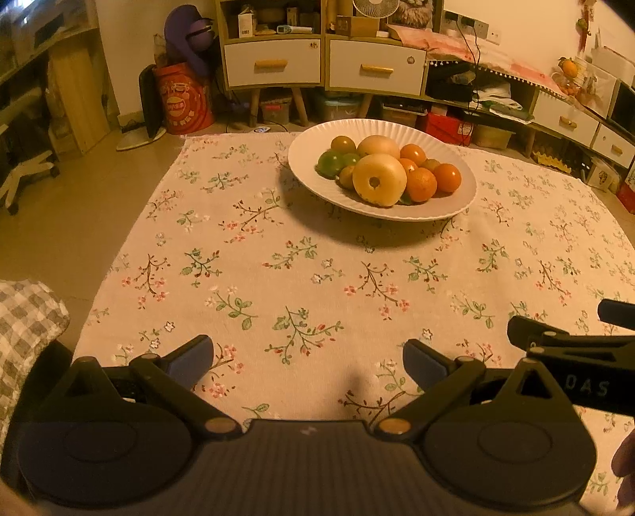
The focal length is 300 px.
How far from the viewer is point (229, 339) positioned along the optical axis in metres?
0.21

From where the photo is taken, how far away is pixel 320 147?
33.6 cm

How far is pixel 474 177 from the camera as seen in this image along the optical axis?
285mm

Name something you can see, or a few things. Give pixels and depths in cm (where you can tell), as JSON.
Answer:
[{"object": "floral cloth", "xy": [278, 277], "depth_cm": 24.7}, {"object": "white bowl", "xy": [313, 174], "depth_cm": 29.6}, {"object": "checked fabric", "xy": [27, 317]}]

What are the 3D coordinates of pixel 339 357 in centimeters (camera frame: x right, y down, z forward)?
(2.2, 6.1, 20.3)

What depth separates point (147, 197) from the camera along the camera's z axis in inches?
35.62

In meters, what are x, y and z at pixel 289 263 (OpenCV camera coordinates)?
(-0.017, -0.007, 0.257)

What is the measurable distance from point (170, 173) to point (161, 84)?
3.386 ft

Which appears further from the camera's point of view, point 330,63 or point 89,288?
point 330,63

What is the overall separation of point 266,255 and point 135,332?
13.3 centimetres

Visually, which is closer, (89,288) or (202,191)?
(202,191)

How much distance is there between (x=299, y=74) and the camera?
943mm

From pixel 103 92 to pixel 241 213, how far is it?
180.1cm

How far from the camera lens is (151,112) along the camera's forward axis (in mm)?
1038

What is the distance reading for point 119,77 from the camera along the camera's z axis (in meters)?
1.12

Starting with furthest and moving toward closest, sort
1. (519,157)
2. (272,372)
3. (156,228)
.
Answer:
(519,157) → (156,228) → (272,372)

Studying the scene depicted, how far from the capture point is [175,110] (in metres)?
1.08

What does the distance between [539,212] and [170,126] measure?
4.648ft
